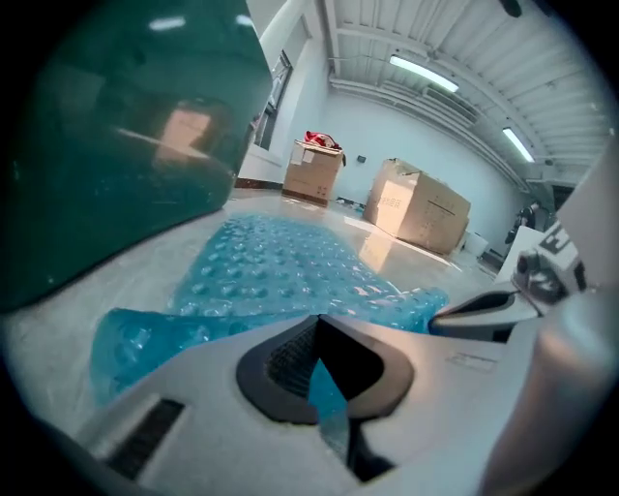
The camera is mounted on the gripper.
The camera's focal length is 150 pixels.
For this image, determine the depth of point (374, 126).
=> 253.3 cm.
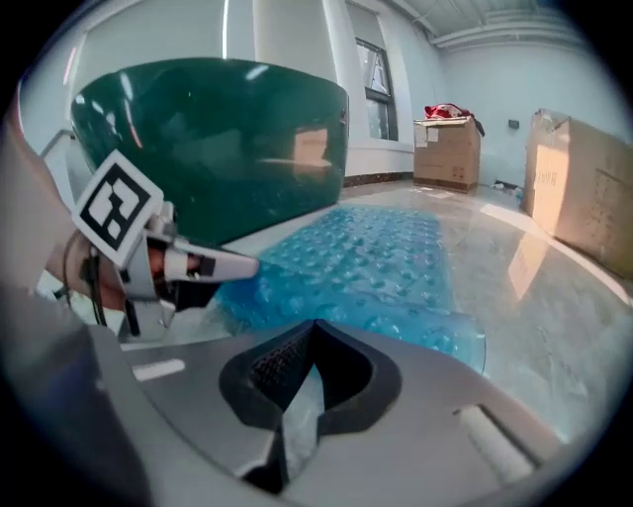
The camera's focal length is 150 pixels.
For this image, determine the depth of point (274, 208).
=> 52.0 cm.
